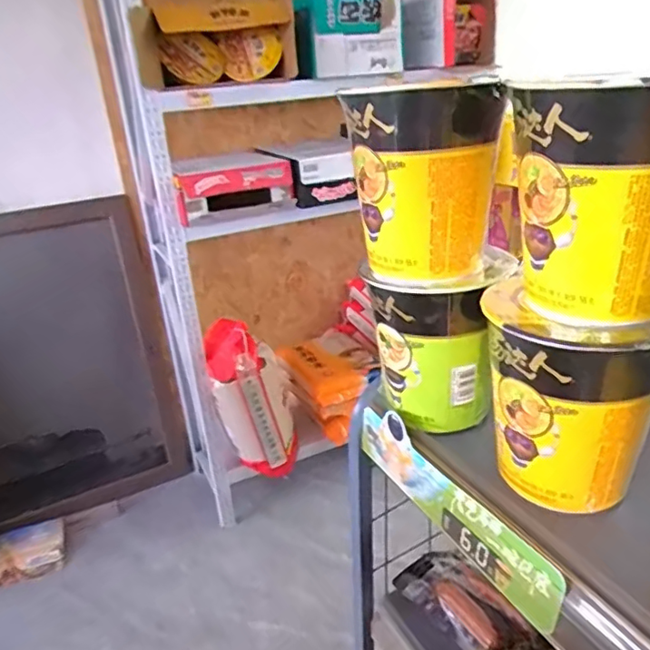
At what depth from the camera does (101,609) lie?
1.695 m

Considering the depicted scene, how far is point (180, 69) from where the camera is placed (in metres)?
1.526

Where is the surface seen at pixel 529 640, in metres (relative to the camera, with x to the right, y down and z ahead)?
(0.174, 0.268, 0.481)

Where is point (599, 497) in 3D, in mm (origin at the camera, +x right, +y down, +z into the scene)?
(156, 98, 322)

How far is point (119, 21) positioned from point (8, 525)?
165.8 centimetres

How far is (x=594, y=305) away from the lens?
11.27 inches

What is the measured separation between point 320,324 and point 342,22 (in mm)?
1341

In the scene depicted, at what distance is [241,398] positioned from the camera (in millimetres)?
1805

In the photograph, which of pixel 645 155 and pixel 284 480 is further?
pixel 284 480

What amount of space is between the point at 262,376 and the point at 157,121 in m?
0.802

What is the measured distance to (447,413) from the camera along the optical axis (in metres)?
0.400

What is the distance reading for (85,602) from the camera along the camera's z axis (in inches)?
67.40

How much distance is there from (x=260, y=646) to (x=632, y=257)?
1.725 meters

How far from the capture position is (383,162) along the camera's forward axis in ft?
1.091

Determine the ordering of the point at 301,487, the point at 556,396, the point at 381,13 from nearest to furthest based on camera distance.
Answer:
the point at 556,396
the point at 381,13
the point at 301,487

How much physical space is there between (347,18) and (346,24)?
1.6 centimetres

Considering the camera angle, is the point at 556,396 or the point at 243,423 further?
the point at 243,423

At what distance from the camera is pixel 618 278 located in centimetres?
27.4

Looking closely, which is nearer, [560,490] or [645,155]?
[645,155]

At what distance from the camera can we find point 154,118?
1.543 m

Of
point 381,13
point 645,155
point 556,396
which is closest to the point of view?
point 645,155

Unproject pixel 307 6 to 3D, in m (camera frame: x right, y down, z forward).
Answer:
(-0.049, -0.885, 1.574)

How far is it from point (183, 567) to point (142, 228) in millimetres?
1171
